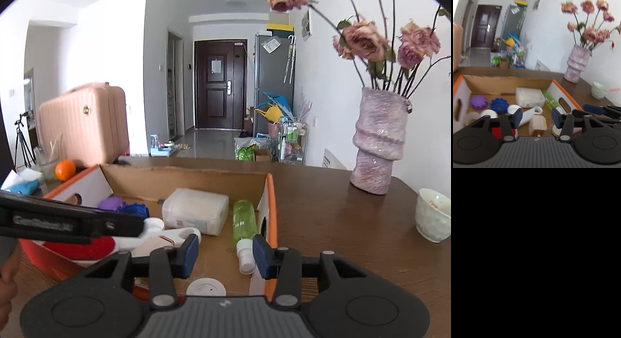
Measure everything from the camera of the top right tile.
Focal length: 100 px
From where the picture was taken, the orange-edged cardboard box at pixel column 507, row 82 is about three hundred three millimetres away.
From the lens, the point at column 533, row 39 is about one thousand seven hundred twenty-six millimetres away.
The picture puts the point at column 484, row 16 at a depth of two thousand nine hundred sixty-five millimetres.
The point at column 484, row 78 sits two hundred sixty-four millimetres from the camera.
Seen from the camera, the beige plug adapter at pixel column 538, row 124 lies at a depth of one hundred ninety-seven millimetres.
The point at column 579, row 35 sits seven hundred eighty-five millimetres from the camera.
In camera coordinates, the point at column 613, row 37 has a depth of four hundred sixty-four millimetres.
